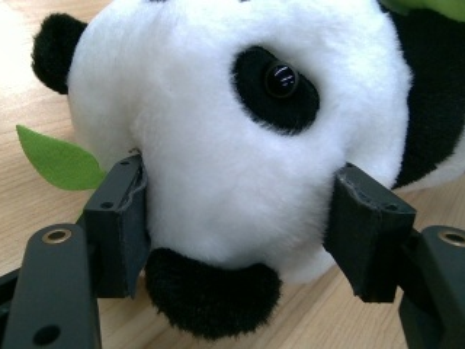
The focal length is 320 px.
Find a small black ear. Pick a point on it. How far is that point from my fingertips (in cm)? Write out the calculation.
Where the fingertips would meet: pixel (229, 192), depth ≈ 11.2 cm
Small black ear: pixel (55, 39), depth ≈ 12.6 cm
Ahead = object depth - fingertip depth = 12.6 - 11.2 = 1.4 cm
Right of the fingertips ≈ -6.8 cm
Down from the fingertips ≈ -6.1 cm
Distance = sqrt(ahead^2 + right^2 + down^2) = sqrt(1.4^2 + (-6.8)^2 + (-6.1)^2) = 9.2 cm
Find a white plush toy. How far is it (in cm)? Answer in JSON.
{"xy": [257, 92], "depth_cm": 9.1}
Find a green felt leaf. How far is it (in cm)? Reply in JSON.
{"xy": [64, 163], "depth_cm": 13.6}
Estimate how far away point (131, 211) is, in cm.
7.6
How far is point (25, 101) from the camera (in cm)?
17.2
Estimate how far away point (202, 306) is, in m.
0.088
